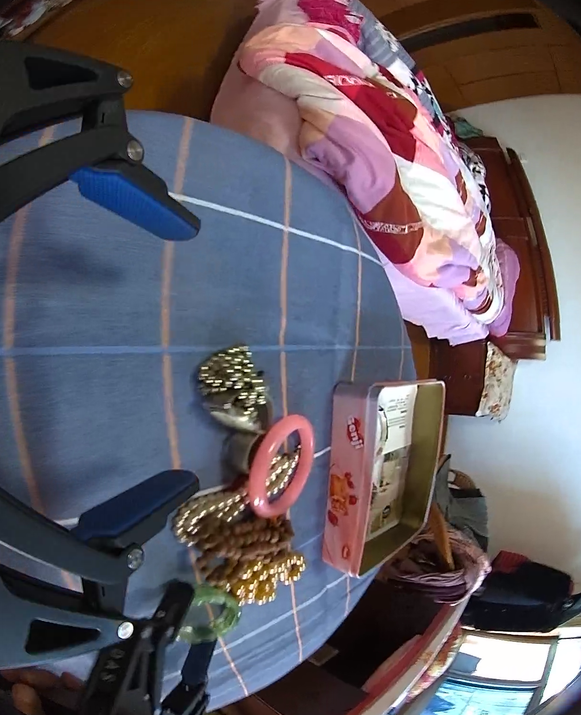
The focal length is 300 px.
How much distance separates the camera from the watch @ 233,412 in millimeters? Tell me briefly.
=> Looks like 158 millimetres.
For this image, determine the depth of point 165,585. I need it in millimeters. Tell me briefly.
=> 141 millimetres or so.
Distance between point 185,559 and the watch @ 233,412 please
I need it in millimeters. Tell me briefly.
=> Roughly 114 millimetres in a straight line.
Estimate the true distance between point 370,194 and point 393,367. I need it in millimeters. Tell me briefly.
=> ~334 millimetres
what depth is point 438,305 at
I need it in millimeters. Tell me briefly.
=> About 1070 millimetres from the camera.
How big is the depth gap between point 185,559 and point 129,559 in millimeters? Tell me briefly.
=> 95 millimetres.
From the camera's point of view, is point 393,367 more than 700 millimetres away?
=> no
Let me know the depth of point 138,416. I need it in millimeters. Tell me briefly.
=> 141 millimetres.
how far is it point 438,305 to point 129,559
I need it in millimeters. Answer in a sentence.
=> I get 1229 millimetres.
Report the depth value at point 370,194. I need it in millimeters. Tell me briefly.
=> Roughly 455 millimetres from the viewpoint.
